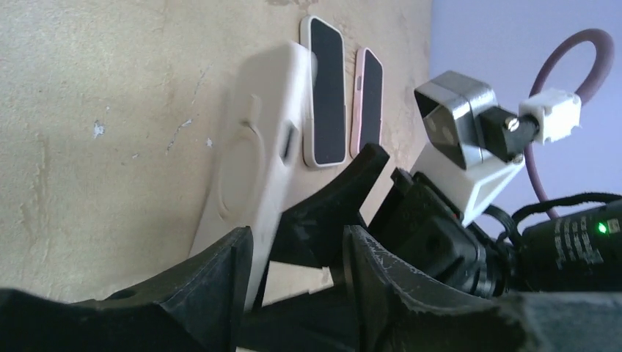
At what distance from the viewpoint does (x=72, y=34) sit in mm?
151

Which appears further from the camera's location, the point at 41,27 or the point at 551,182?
the point at 551,182

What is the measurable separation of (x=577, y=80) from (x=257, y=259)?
76.5 cm

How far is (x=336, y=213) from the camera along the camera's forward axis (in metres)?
0.202

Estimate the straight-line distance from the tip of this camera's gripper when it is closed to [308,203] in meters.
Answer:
0.056

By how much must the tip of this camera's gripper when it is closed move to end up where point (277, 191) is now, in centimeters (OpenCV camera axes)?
(-1.1, -1.9, 0.9)

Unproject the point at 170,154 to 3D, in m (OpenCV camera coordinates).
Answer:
(-0.091, -0.015, 0.196)

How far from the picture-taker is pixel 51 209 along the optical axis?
0.479 ft

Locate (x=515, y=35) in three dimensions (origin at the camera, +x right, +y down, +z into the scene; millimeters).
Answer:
(447, -321, 699)

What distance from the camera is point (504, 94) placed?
2.291 feet

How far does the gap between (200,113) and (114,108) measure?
0.182ft

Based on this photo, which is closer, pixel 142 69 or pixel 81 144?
pixel 81 144

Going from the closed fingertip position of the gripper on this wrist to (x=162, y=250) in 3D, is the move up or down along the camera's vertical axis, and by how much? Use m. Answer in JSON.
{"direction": "down", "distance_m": 0.019}

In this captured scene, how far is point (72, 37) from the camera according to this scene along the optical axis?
0.151m

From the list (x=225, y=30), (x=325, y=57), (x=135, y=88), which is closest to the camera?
(x=135, y=88)

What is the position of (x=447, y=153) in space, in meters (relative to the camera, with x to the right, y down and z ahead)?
(0.073, -0.014, 0.173)

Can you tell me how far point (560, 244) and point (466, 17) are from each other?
0.767m

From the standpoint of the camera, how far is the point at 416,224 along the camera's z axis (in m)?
0.163

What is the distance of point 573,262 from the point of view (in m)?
0.161

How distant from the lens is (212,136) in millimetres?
223

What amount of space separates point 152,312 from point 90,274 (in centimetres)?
13.5

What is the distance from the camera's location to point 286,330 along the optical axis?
164 millimetres

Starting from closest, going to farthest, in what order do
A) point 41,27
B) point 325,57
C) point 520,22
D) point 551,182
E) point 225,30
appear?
point 41,27
point 225,30
point 325,57
point 551,182
point 520,22

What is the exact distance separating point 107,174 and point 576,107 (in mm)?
229

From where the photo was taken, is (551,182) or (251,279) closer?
(251,279)

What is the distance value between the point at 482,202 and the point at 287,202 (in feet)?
0.581

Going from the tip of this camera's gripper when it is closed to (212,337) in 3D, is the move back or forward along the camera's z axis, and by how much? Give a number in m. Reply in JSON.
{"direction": "back", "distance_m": 0.056}
